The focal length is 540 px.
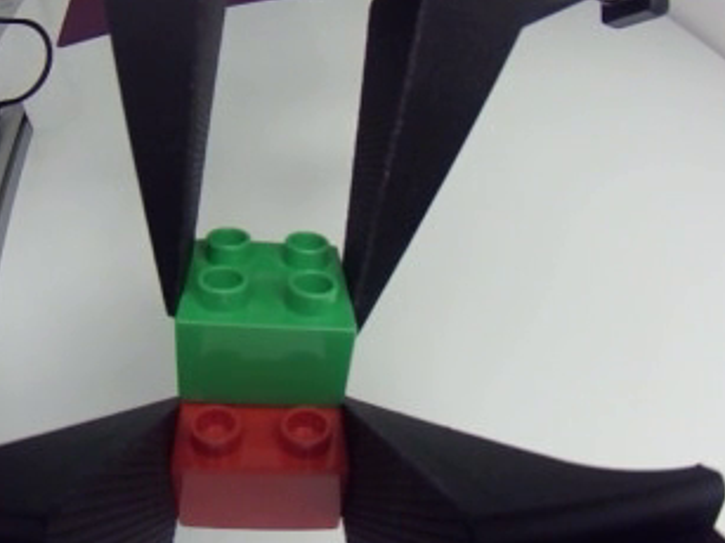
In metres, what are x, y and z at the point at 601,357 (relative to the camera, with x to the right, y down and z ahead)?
(0.140, 0.049, 0.288)

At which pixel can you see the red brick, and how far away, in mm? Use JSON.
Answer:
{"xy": [258, 470], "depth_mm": 92}

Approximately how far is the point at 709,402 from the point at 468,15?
29.3 cm

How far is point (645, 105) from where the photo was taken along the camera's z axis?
1.580ft

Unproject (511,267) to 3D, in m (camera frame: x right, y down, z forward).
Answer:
(0.094, -0.002, 0.329)

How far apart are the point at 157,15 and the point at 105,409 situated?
23.6 centimetres

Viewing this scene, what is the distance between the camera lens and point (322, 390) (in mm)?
103

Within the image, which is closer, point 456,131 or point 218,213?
point 456,131

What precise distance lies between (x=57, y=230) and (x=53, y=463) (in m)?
0.341

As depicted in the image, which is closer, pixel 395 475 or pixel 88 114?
pixel 395 475

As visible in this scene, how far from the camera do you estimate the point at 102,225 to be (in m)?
0.343

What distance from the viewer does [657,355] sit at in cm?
28.9

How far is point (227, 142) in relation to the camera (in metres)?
0.405

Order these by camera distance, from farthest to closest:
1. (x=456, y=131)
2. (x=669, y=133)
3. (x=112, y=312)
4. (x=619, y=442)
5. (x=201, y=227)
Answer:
(x=669, y=133)
(x=201, y=227)
(x=112, y=312)
(x=619, y=442)
(x=456, y=131)

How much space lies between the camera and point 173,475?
8.9 cm

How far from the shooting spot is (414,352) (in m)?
0.287

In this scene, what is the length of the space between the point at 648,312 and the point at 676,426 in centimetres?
7.8

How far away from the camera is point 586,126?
1.453 ft
